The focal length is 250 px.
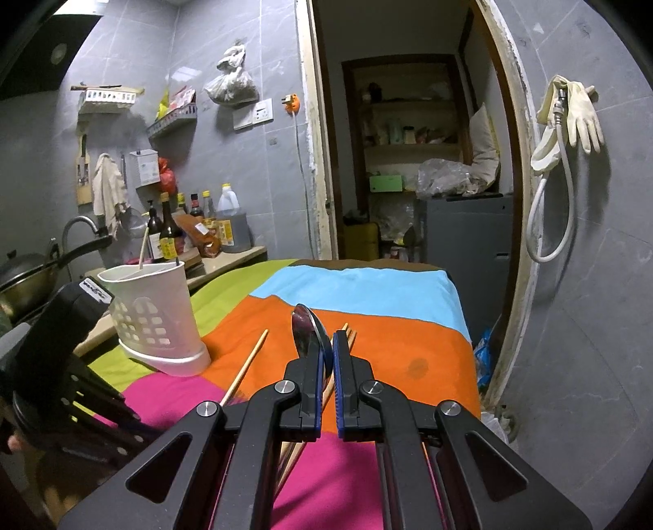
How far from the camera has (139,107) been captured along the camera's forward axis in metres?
0.727

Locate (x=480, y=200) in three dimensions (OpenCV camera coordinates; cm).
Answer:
(70.1, -32.3, 93.9)

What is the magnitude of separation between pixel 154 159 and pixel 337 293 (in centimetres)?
101.4

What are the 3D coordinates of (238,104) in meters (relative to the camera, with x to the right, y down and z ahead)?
(-0.322, -0.637, 0.754)

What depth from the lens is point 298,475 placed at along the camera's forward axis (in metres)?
0.136

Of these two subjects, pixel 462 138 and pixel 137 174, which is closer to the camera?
pixel 137 174

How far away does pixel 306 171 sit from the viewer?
2.585 ft

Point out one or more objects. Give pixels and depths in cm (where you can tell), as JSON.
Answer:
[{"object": "grey tiled wall", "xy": [592, 285]}, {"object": "sink tap", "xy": [80, 219]}, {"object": "steel spoon", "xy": [305, 332], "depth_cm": 12.6}]

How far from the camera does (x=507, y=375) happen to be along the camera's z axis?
761 millimetres

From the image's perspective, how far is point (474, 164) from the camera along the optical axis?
4.389 feet

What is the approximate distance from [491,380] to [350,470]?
1.070m

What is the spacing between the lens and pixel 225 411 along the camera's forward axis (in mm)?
68

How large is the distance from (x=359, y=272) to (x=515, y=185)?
0.687 m

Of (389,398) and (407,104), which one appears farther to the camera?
(407,104)

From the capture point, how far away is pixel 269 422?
0.063 meters

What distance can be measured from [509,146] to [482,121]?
0.341m

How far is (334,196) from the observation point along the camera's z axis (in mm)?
849

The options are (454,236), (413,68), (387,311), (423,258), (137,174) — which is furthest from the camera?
(413,68)
